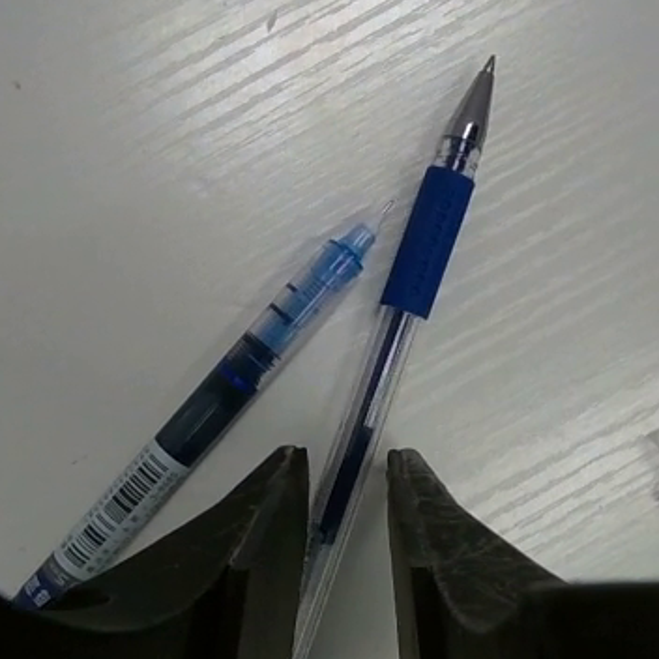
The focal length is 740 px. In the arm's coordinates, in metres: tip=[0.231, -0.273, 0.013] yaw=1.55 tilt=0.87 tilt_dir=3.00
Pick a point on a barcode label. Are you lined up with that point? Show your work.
Barcode label: at (152, 474)
Going straight down, the gripper lands at: (343, 460)
Gap right in the picture ≈ -0.037 m
Gap up in the picture ≈ -0.002 m
Picture right, in the arm's axes = (cos(yaw), sin(yaw)) = (cos(1.55), sin(1.55)) = (0.021, 1.000)
Picture up, in the arm's axes = (-sin(yaw), cos(yaw)) = (-1.000, 0.021)
Move = gap right * picture right + gap up * picture up = -0.037 * (0.021, 1.000) + (-0.002) * (-1.000, 0.021) = (0.001, -0.037) m
New position = tip + move = (0.231, -0.273) + (0.001, -0.037) = (0.232, -0.310) m
Distance to move = sqrt(0.001^2 + (-0.037)^2) = 0.037 m
Lined up (within 0.02 m)? 0.037 >= 0.02, so no
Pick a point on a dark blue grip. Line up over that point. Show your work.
Dark blue grip: at (439, 210)
Going straight down, the gripper lands at: (343, 460)
Gap right in the picture ≈ 0.019 m
Gap up in the picture ≈ 0.049 m
Picture right, in the arm's axes = (cos(yaw), sin(yaw)) = (cos(1.55), sin(1.55)) = (0.021, 1.000)
Picture up, in the arm's axes = (-sin(yaw), cos(yaw)) = (-1.000, 0.021)
Move = gap right * picture right + gap up * picture up = 0.019 * (0.021, 1.000) + 0.049 * (-1.000, 0.021) = (-0.049, 0.020) m
New position = tip + move = (0.231, -0.273) + (-0.049, 0.020) = (0.182, -0.253) m
Distance to move = sqrt((-0.049)^2 + 0.020^2) = 0.053 m
Lined up before moving (within 0.02 m)? 0.053 >= 0.02, so no
